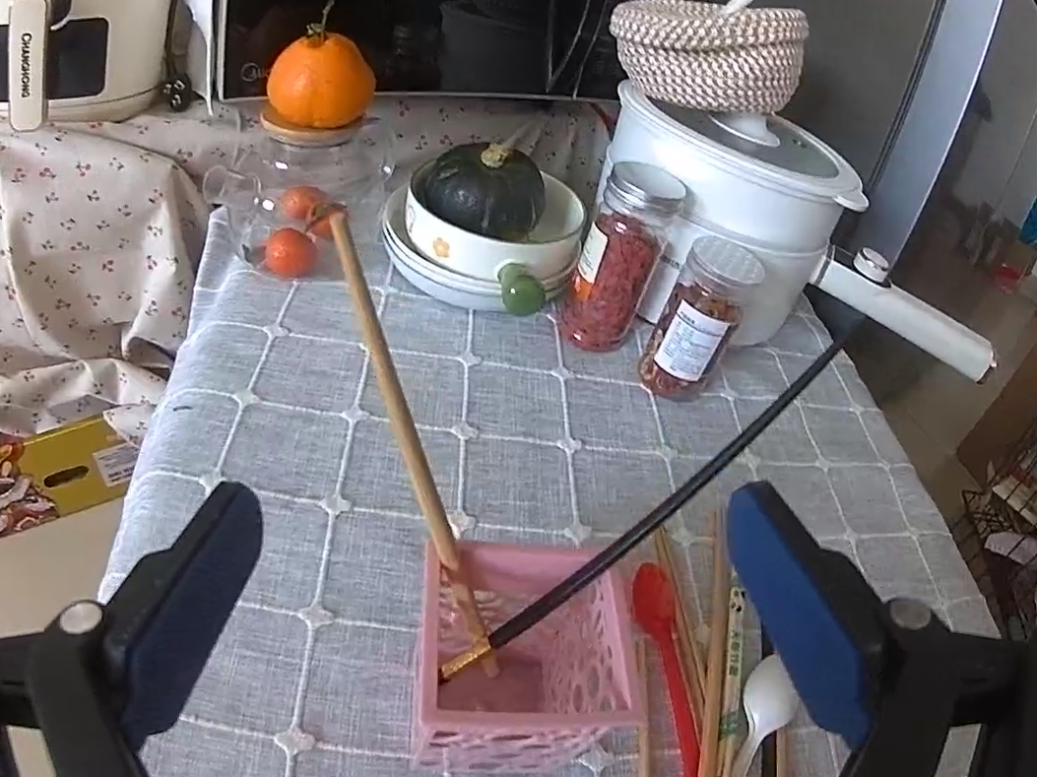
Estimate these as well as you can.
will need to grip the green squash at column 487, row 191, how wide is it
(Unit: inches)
Approximately 4.1in.

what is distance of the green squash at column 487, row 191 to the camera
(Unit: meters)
Depth: 0.471m.

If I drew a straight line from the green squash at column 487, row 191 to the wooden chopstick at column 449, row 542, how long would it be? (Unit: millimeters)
Best guess: 320mm.

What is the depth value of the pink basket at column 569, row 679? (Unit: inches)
Roughly 9.2in.

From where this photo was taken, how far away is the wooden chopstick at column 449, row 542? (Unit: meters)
0.208m, roughly.

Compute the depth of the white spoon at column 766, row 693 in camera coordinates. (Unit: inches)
Somewhere near 10.1in.

